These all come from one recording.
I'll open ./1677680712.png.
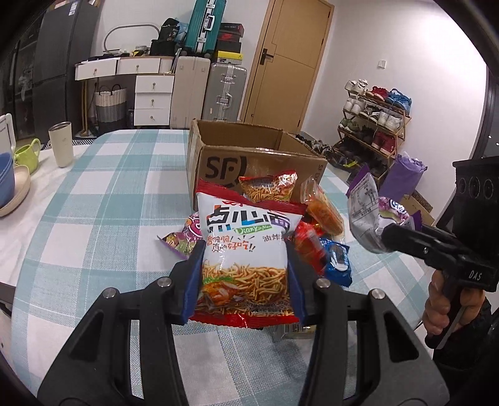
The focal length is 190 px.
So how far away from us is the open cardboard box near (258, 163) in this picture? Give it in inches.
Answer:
approx. 12.9 inches
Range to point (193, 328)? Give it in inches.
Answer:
approx. 7.8 inches
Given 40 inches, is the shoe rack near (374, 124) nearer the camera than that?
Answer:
no
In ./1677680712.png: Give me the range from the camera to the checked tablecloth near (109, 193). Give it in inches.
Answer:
approx. 13.9 inches
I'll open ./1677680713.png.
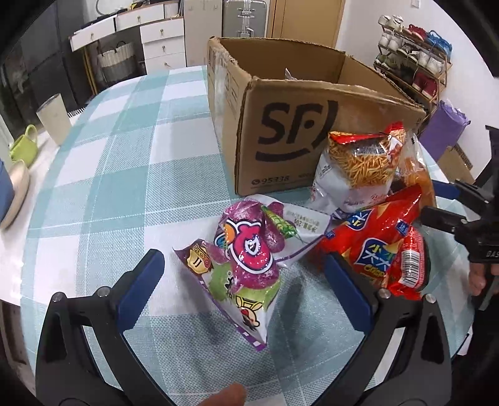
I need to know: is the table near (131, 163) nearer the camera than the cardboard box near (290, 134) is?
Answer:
no
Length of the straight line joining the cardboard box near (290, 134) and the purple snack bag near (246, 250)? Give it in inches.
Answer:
approx. 3.9 inches
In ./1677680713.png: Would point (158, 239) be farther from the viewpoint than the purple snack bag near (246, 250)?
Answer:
yes
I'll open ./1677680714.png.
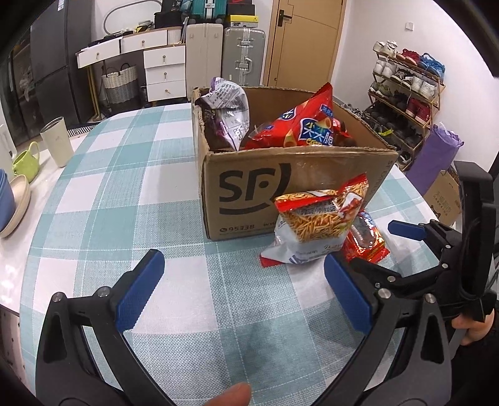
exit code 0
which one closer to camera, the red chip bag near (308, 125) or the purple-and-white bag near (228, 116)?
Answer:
the red chip bag
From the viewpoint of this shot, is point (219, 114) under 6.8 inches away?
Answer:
no
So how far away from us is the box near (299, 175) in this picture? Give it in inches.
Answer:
approx. 7.2 inches
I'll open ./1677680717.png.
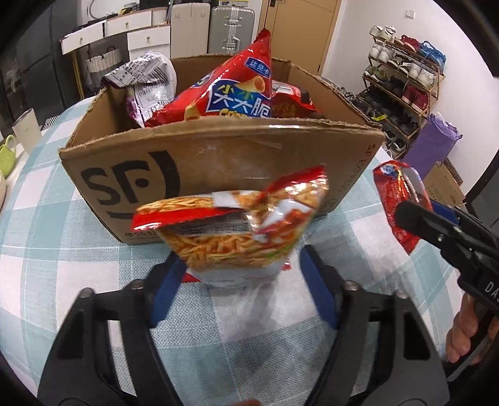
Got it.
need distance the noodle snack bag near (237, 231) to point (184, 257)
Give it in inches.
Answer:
approx. 1.3 inches
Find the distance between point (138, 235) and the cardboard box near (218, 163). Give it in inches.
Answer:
approx. 4.6 inches
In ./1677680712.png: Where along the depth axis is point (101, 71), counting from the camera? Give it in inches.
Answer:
approx. 54.2 inches
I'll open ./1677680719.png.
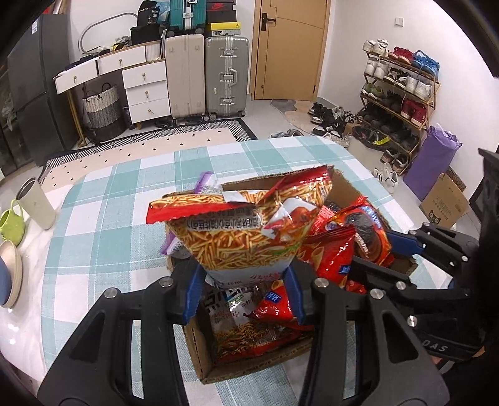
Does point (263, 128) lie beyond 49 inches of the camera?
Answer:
yes
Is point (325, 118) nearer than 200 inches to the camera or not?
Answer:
yes
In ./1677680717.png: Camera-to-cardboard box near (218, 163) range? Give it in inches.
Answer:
approx. 4.5 inches
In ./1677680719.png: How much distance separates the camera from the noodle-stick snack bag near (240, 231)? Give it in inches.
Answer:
approx. 3.0 inches
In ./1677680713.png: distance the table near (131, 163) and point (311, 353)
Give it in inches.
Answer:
approx. 12.8 inches
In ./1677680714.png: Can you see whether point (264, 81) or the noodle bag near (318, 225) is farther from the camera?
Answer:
point (264, 81)
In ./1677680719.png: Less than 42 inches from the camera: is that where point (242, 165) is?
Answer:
yes
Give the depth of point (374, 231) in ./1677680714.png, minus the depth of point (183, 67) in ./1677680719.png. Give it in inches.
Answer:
-54.1 inches
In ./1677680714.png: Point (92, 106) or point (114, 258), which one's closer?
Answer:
point (114, 258)
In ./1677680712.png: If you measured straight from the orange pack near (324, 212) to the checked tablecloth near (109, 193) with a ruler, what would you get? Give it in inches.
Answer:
approx. 18.1 inches
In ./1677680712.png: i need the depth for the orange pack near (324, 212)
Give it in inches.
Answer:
approx. 13.8 inches
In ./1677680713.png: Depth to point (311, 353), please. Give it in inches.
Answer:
approx. 4.9 inches
